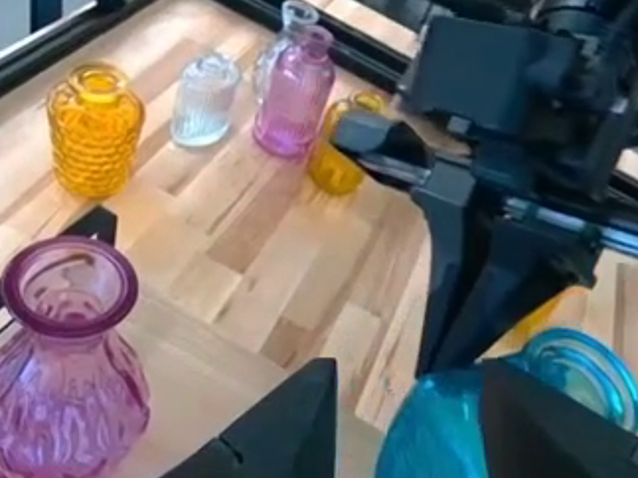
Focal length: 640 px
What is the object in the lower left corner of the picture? A pink-purple glass vase
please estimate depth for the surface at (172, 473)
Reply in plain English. Roughly 2.6 inches from the viewpoint.
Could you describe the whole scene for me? Several colored glass bottles and vases stand on a light wooden surface with a butcher-block pattern. They come in yellow-orange, clear, pink-purple and blue. Black robotic parts reach in from the right and the bottom.
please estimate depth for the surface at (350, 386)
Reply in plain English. Approximately 20.0 inches.
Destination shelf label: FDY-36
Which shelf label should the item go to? FDY-36
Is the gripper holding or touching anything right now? The dark fingers appear to be at a blue glass vase in the lower right, though it's hard to tell whether they are gripping it.
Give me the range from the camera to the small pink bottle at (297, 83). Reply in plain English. Its depth is about 24.6 inches.
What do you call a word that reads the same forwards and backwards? A palindrome
